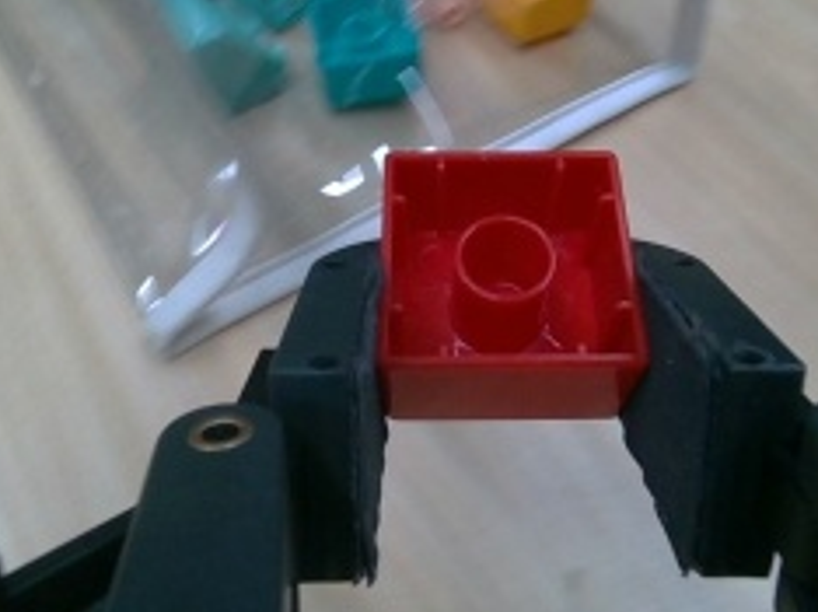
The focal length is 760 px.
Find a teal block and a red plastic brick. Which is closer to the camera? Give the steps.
Teal block: at (365, 33), depth ≈ 23.8 cm
Red plastic brick: at (508, 309), depth ≈ 9.0 cm
Compare the depths: 9.0 < 23.8
Closer: red plastic brick
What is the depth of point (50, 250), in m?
0.203
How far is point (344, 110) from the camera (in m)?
0.245
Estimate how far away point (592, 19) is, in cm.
28.6
